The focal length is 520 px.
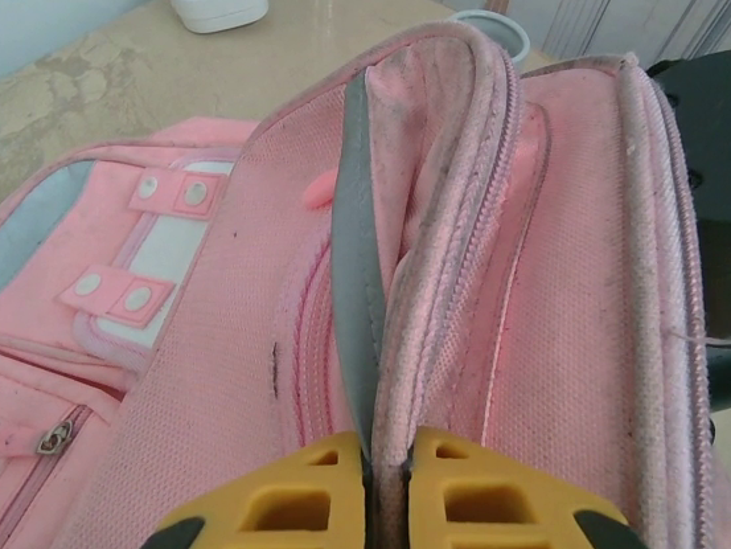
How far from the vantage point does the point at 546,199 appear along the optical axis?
0.11m

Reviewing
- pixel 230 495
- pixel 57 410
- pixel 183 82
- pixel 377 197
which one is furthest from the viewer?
pixel 183 82

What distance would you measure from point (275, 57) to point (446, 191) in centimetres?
46.3

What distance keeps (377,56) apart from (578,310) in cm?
9.1

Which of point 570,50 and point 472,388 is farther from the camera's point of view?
point 570,50

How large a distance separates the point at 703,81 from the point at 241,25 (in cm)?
49.0

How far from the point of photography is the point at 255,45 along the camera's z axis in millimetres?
505

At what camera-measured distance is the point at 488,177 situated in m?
0.09

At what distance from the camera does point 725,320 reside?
0.424 ft

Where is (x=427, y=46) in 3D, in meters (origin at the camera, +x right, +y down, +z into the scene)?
(0.016, -0.058, 0.130)

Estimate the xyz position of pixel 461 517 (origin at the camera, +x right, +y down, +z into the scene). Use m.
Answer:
(0.014, 0.034, 0.072)

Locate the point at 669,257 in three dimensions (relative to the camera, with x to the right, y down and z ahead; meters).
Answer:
(0.055, -0.003, 0.090)

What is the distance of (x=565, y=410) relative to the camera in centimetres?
8.9

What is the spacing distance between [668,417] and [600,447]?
0.038ft

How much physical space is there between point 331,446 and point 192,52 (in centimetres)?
50.1

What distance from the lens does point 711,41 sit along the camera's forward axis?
0.49 meters

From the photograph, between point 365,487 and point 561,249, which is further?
point 561,249

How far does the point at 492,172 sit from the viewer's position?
0.312 feet

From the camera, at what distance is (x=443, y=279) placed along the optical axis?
0.09m

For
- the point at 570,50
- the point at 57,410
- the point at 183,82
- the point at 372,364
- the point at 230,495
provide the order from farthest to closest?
the point at 570,50 > the point at 183,82 > the point at 57,410 > the point at 372,364 > the point at 230,495

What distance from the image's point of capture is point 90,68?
1.537 ft

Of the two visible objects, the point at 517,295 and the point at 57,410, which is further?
the point at 57,410

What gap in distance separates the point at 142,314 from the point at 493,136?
220 mm
